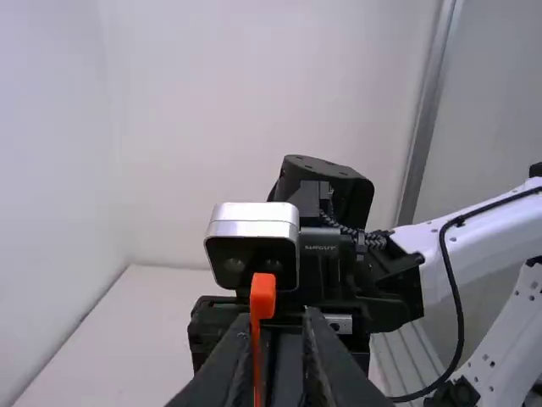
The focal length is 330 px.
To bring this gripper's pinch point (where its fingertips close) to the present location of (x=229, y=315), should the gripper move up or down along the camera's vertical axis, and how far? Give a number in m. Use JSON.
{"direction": "down", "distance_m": 0.026}

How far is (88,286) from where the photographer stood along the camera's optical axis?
0.80m

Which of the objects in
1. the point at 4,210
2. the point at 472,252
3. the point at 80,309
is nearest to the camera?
the point at 472,252

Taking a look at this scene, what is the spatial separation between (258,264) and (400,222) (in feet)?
2.68

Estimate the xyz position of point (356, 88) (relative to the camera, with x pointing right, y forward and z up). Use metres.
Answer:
(0.191, 0.800, 0.287)

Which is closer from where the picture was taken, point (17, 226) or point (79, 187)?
point (17, 226)

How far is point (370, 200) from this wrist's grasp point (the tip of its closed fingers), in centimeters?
17.8

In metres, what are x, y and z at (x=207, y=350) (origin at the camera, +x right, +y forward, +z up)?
(-0.038, 0.177, -0.077)

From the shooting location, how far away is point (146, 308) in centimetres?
82.0

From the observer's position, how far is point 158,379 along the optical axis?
630 millimetres

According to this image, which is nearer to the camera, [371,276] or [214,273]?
[214,273]

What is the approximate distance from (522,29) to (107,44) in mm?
890

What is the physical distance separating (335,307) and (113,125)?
0.84m

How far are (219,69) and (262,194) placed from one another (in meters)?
0.33

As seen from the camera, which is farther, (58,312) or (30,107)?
(58,312)

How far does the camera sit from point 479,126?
747 millimetres

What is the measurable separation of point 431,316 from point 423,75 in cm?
58.3

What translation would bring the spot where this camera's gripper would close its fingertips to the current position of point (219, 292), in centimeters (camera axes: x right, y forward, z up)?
(-16.0, 80.7, -20.0)

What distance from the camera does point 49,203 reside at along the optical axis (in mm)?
650

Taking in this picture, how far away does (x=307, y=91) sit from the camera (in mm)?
806

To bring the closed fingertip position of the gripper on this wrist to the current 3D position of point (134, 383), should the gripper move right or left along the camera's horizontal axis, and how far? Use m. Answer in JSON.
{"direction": "left", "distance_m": 0.272}

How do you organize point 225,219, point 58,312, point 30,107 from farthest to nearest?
point 58,312 → point 30,107 → point 225,219

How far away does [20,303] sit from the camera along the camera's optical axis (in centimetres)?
59.0

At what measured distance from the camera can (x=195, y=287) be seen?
0.92 m

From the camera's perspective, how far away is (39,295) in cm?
63.5

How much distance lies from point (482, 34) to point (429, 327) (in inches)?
25.94

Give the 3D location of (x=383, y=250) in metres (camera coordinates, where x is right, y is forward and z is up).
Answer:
(0.096, 0.301, -0.040)
